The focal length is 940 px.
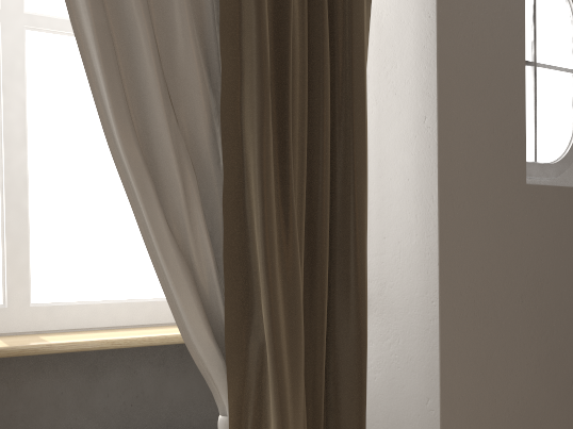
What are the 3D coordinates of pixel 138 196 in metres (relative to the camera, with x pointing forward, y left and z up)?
(2.26, 0.35, 0.04)

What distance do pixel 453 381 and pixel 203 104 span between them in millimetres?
1070

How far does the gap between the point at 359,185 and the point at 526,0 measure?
1.28 m

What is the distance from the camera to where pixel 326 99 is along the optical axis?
2574 millimetres

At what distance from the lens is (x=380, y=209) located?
2.87 m

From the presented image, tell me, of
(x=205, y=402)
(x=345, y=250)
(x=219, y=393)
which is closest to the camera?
(x=219, y=393)

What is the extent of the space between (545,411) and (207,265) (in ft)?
4.25

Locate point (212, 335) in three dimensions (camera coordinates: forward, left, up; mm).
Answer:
(2356, 185, -305)

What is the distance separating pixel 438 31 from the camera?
8.97ft

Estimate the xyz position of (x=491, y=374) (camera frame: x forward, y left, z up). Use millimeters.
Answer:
(2839, -603, -474)

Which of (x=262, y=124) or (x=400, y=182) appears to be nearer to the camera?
(x=262, y=124)

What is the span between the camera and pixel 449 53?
2765 millimetres

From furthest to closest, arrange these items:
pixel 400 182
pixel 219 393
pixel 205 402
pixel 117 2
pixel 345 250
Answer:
1. pixel 205 402
2. pixel 400 182
3. pixel 345 250
4. pixel 219 393
5. pixel 117 2

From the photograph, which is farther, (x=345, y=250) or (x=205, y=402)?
(x=205, y=402)

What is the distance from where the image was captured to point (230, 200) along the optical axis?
7.73ft

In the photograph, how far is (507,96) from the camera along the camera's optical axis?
2.94 m

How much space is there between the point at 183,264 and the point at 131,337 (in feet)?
1.84

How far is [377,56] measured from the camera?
2.89 metres

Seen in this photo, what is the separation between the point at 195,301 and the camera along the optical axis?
2.33 m

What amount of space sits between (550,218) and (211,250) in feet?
4.05

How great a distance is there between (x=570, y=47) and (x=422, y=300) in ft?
4.56

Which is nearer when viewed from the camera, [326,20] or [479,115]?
[326,20]

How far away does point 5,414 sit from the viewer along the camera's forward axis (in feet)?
8.99
